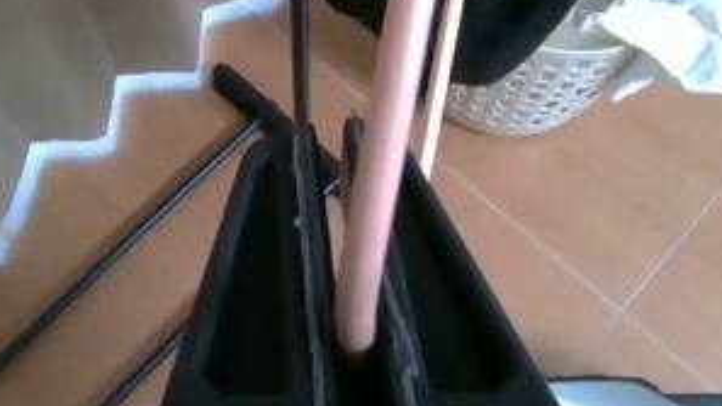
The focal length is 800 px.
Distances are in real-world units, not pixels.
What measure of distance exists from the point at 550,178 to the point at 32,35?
2.700 feet

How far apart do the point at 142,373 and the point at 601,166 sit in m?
0.797

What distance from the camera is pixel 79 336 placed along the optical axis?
3.848ft

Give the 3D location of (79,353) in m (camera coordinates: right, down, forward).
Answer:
(-0.430, 0.230, 1.164)

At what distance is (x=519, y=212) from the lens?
1296mm

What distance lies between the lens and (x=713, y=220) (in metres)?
1.302

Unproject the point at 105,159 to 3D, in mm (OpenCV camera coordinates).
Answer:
(-427, -74, 1278)

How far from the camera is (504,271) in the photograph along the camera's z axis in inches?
49.51

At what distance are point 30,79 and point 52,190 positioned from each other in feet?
0.822

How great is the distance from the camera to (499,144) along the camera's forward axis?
4.378 ft

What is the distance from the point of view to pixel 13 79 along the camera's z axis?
1.038 m

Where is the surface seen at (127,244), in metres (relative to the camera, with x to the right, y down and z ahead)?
(-0.371, 0.065, 1.221)

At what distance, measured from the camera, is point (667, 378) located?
121.4cm

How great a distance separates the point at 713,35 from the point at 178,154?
791mm

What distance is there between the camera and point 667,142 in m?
1.349

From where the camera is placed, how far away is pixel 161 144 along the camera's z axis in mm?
1294

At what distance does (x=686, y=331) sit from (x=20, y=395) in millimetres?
998
